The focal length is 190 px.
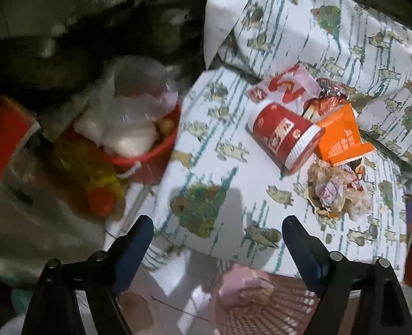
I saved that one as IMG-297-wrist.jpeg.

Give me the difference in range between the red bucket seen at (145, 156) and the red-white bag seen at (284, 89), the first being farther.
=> approx. 7.0 centimetres
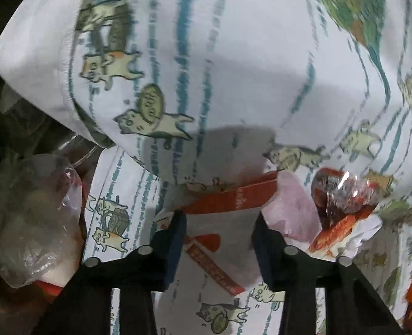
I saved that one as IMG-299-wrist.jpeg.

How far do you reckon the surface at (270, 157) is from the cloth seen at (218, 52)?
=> approx. 8.0 centimetres
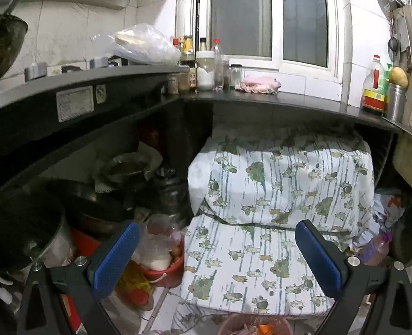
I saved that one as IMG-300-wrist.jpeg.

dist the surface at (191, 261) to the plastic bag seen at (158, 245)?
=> approx. 14.9 centimetres
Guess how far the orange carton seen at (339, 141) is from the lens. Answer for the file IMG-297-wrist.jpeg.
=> approx. 26.3 centimetres
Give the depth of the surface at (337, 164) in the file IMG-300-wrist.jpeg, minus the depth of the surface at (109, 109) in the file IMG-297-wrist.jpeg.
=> 18.4 centimetres
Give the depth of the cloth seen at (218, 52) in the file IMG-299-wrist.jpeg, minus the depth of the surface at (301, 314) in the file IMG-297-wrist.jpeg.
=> -21.4 centimetres
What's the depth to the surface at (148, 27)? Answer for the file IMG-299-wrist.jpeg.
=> approx. 6.6 centimetres
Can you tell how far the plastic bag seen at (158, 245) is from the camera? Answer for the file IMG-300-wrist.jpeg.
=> approx. 62.0 centimetres
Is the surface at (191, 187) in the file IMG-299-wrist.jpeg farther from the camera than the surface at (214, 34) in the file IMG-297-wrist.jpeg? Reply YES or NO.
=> NO
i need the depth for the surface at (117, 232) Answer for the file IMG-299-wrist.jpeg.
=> approx. 17.4 centimetres
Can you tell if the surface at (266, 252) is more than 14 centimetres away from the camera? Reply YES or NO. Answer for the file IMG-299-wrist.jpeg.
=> NO
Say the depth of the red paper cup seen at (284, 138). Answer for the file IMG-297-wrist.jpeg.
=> approx. 23.2 centimetres
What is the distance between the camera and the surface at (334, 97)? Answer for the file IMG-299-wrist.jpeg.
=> approx. 7.7 centimetres
